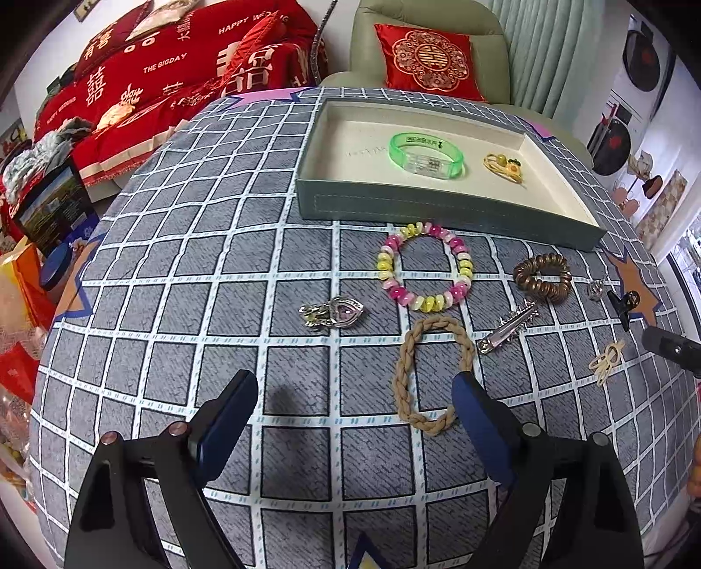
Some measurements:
> How much distance lies between the checked tablecloth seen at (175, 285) and the silver hair clip seen at (508, 326), point to point?
I'd say 21.8 centimetres.
> how long the heart pendant is?
Probably 3.4 centimetres.
> The grey-green tray or the heart pendant, farther from camera?
The more distant is the grey-green tray.
> How far apart, point to point, are the grey-green tray seen at (438, 205) and the heart pendant seen at (334, 312)?
The distance is about 10.4 centimetres.
